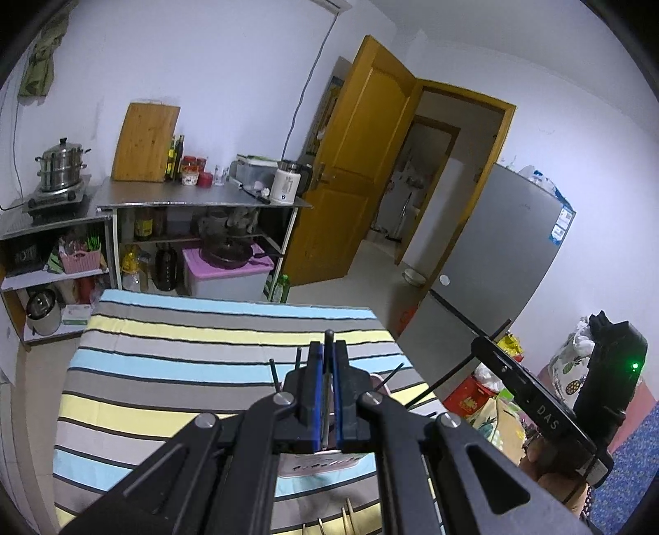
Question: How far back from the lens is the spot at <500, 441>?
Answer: 70.1 centimetres

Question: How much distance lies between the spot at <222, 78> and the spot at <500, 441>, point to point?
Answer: 228.2 centimetres

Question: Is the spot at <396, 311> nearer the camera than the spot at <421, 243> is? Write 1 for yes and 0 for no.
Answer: 1

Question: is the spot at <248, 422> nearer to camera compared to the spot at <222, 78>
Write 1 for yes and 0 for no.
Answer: 1

